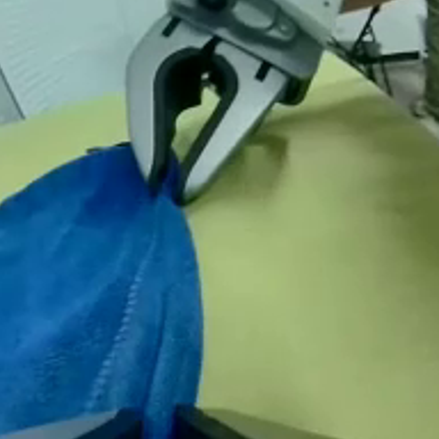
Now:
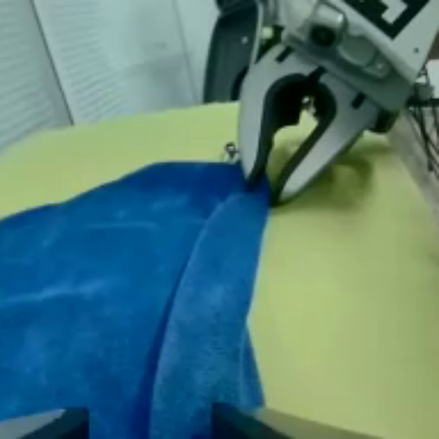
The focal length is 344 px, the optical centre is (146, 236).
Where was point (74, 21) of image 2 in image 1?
[13, 14]
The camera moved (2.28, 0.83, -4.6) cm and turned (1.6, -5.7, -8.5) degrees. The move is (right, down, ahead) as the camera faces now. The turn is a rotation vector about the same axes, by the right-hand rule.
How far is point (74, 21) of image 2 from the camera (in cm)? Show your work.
In image 1: (13, 14)
Lens distortion: too large to triangulate
Depth by eye ~ 80.3 cm
